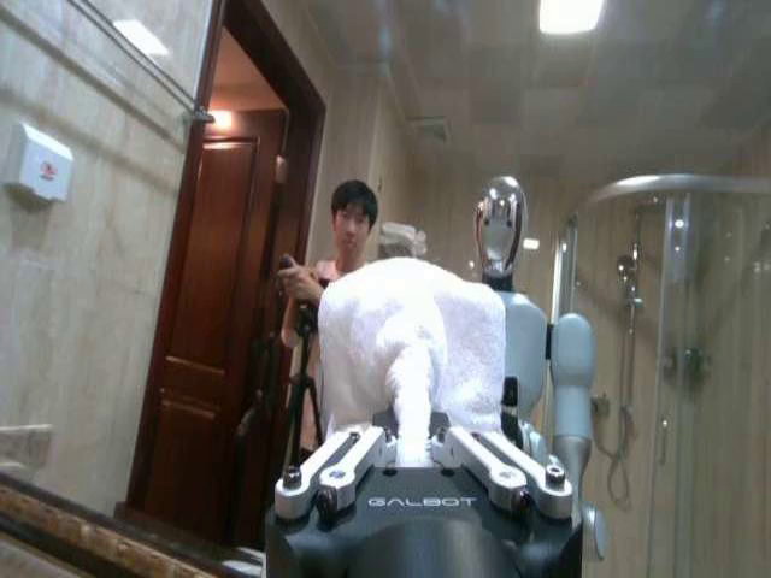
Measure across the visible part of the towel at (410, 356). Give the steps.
True size ≈ 10.2 cm
Opposite edges: (322, 356), (502, 356)
Size in the image = 502 − 322 = 180 px
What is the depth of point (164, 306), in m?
1.19
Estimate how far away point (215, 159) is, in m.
2.08
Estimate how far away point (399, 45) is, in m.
1.90
